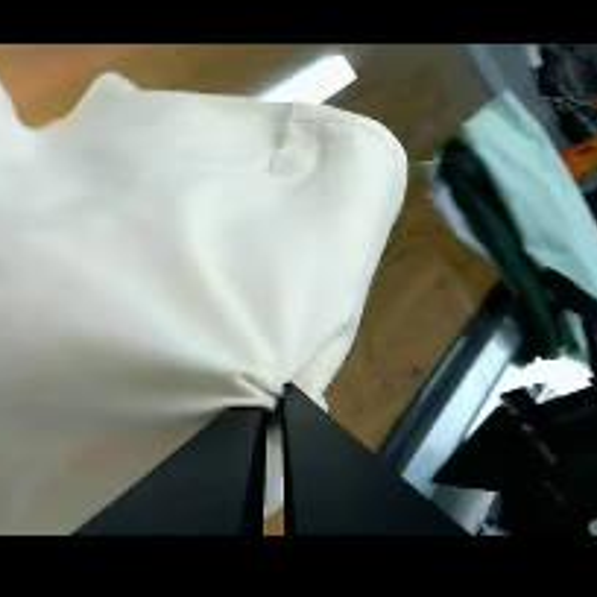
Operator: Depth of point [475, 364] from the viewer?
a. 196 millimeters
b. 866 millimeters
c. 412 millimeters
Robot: b. 866 millimeters
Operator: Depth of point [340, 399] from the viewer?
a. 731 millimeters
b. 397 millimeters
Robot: a. 731 millimeters
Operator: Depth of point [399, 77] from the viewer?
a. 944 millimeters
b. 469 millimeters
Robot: a. 944 millimeters
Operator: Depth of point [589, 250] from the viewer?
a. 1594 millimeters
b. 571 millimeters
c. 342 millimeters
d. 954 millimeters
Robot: d. 954 millimeters
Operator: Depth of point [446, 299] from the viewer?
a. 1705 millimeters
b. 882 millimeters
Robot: b. 882 millimeters
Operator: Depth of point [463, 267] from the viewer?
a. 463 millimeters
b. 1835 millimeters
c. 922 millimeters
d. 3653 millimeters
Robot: c. 922 millimeters
